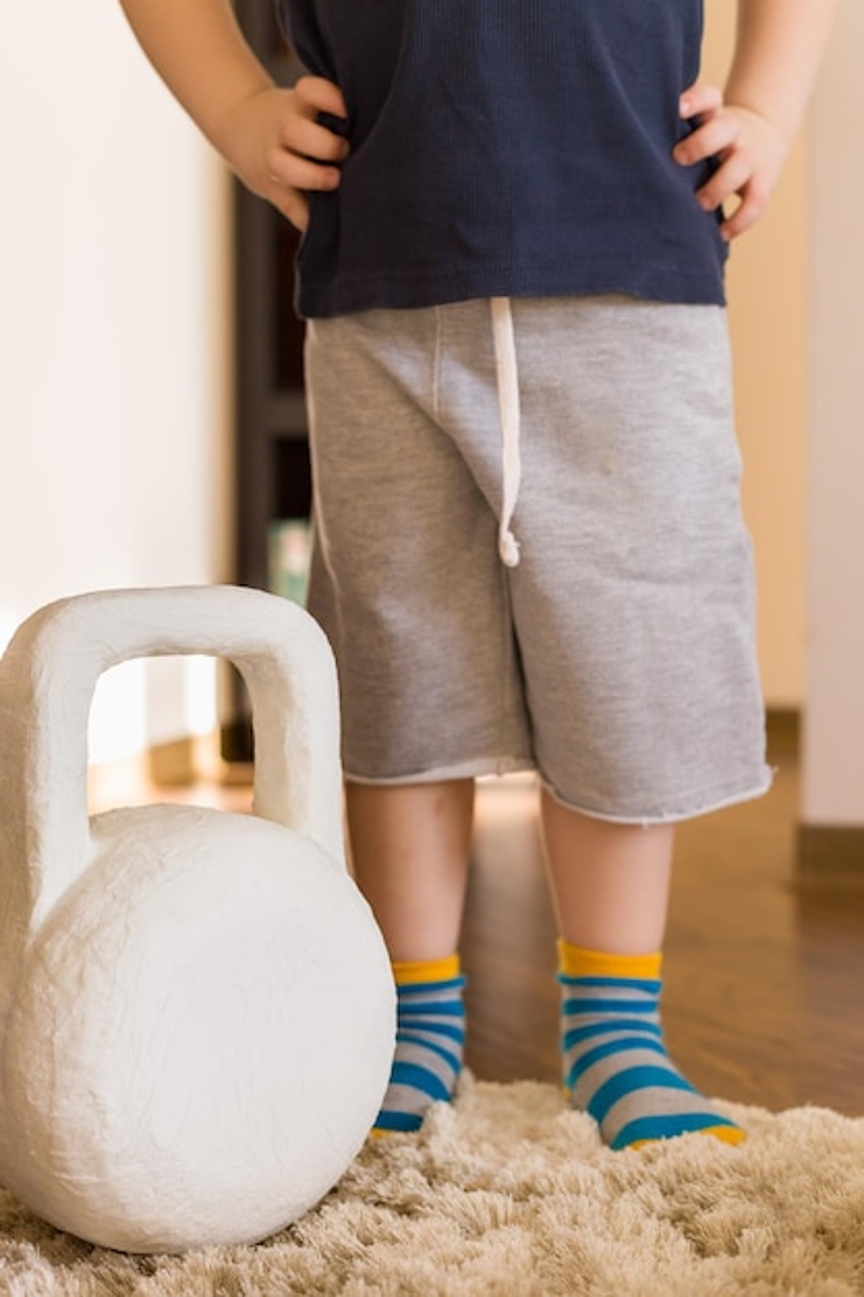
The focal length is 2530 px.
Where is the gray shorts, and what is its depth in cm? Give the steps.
Position in the image: (577, 529)
Opposite edges: (436, 309), (651, 819)
Size in the image = sqrt((651 - 436)**2 + (819 - 309)**2) = 553 px
True size ~ 26.9 cm
Depth = focal length * true size / size in the image = 2530 * 26.9 / 553 = 123.1 cm
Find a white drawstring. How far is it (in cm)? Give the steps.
Position in the image: (506, 423)
Opposite edges: (504, 297), (510, 566)
Size in the image = sqrt((510 - 504)**2 + (566 - 297)**2) = 269 px
True size ~ 12.8 cm
Depth = focal length * true size / size in the image = 2530 * 12.8 / 269 = 120.4 cm
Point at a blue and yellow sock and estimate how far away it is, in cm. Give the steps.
Position in the image: (626, 1053)
Opposite edges: (564, 941), (670, 1138)
Size in the image = sqrt((670 - 564)**2 + (1138 - 941)**2) = 224 px
True size ~ 10.8 cm
Depth = focal length * true size / size in the image = 2530 * 10.8 / 224 = 122.0 cm
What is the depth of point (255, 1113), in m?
1.019
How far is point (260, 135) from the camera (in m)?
1.256
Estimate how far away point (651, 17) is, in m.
1.208
